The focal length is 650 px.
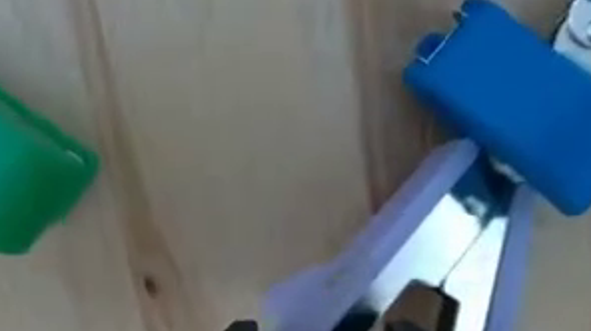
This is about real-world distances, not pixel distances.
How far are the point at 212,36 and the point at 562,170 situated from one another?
63 mm

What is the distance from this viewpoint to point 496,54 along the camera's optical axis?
4.24 inches

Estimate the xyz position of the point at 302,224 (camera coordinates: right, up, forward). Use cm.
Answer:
(0.1, -1.1, 12.3)

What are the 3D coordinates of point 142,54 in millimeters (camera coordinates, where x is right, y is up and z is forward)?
(-26, 19, 111)

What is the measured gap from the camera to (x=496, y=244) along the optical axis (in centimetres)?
11.8

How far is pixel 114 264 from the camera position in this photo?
0.117 m

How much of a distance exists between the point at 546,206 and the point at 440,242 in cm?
3.2

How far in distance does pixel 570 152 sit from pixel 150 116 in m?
0.071

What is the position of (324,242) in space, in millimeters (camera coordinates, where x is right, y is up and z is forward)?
(5, -15, 125)

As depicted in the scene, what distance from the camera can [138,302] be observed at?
119mm

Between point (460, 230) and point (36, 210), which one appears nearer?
point (36, 210)

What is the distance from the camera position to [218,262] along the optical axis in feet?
0.397

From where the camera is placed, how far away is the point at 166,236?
11.8cm

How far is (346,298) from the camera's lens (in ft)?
0.362

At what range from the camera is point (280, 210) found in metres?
0.122

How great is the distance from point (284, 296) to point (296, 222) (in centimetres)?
1.4

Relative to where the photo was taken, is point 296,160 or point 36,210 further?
point 296,160

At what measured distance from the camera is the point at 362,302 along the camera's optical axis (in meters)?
0.111

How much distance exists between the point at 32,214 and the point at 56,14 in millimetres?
35

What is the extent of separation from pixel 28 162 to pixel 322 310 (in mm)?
54

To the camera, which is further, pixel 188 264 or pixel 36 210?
pixel 188 264
